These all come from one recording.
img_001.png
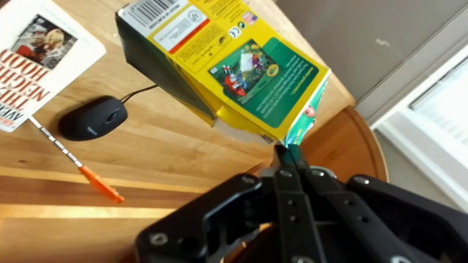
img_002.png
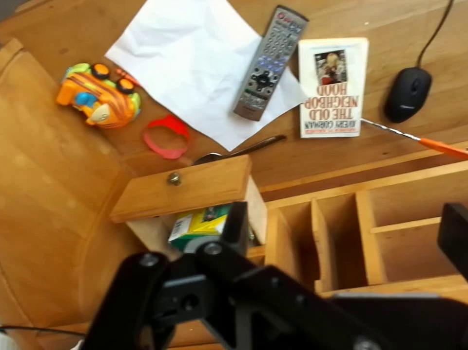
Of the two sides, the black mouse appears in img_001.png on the left.
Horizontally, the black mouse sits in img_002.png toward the right.
